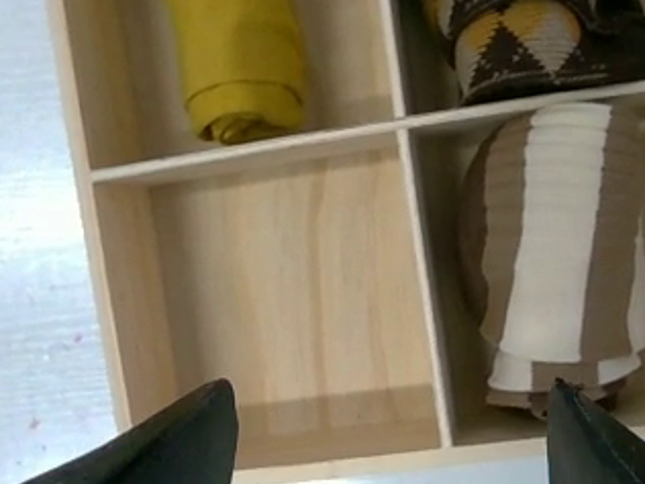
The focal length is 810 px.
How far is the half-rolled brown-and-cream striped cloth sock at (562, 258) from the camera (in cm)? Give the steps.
Actual size ~ 6.0 cm
Endpoints: (462, 268), (643, 251)
Apparent size = sqrt((643 - 462)**2 + (268 - 251)**2) = 182 px
Depth = focal length * actual size / apparent size = 810 * 6.0 / 182 = 26.7 cm
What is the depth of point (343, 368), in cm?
31.4
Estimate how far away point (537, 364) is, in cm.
25.5
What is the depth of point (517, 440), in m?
0.27
